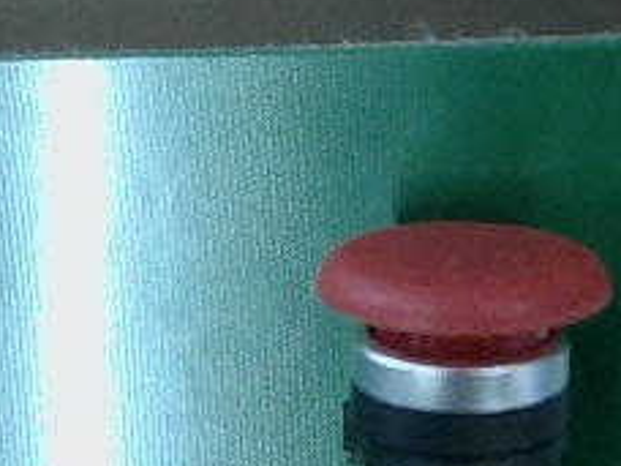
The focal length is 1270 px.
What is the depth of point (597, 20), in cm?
25.4
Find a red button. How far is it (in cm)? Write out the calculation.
Location: (456, 290)
Endpoints: (317, 291), (608, 291)
Size in pixels = 608 - 317 = 291 px
Physical size ≈ 4.1 cm
Depth = focal length × physical size / size in pixels = 1270 × 4.1 / 291 = 17.9 cm
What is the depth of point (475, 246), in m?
0.181
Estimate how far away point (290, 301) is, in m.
0.195
